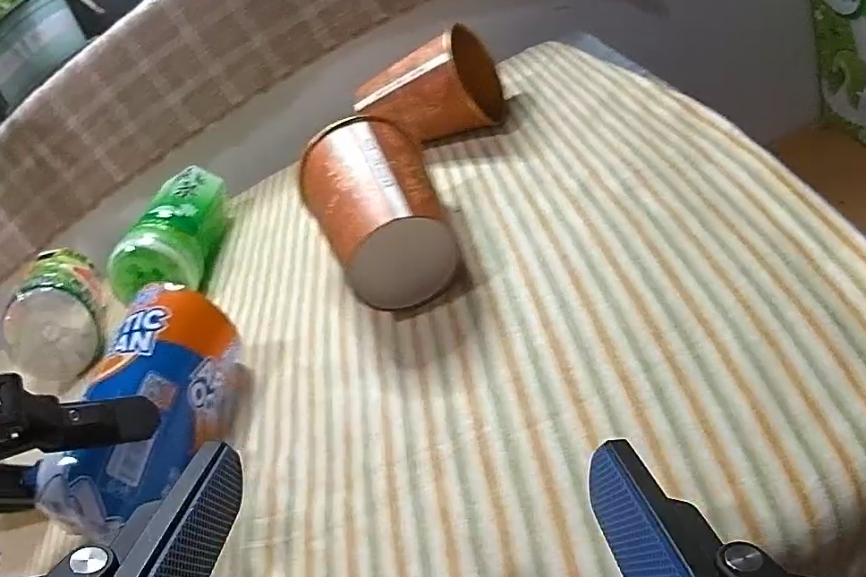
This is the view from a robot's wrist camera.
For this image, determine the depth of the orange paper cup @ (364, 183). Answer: 9.0 inches
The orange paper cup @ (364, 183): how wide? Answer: 2.0 inches
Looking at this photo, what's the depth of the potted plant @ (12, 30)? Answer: 16.7 inches
